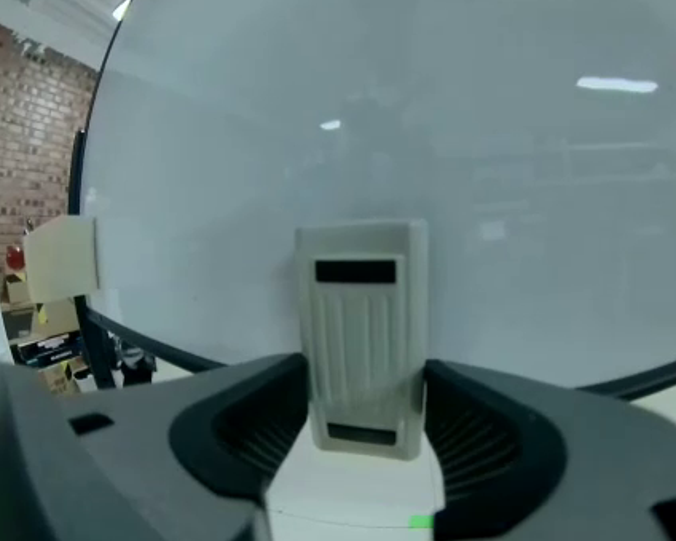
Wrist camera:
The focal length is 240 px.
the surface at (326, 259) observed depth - 4 in
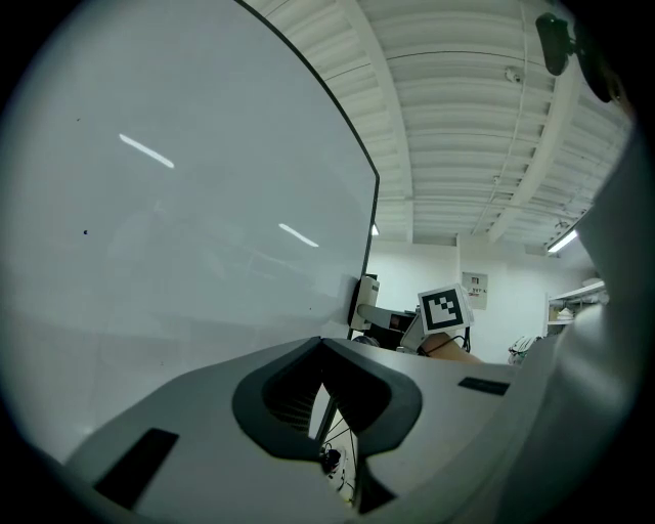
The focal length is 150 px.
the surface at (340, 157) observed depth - 12 in
